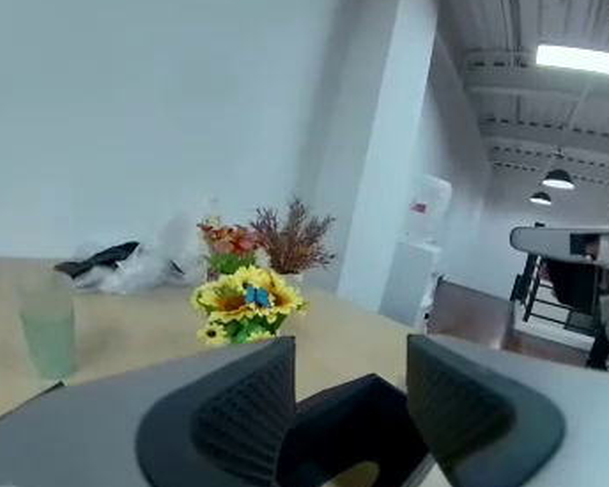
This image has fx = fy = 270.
[INFO] true distance point 501,151 to the box near 358,456: 516.5 cm
[INFO] camera depth of point 501,151: 372.6 cm
[INFO] sensor-to-box near 358,456 distance: 31.7 cm
[INFO] point 457,349 z-depth: 7.4 cm
[INFO] point 372,57 or point 303,231 in front: point 303,231
[INFO] point 372,57 ↔ point 154,94 distance: 95.1 cm
[INFO] point 154,94 camera distance: 68.4 cm
[INFO] point 161,124 depth (from camera): 73.2 cm
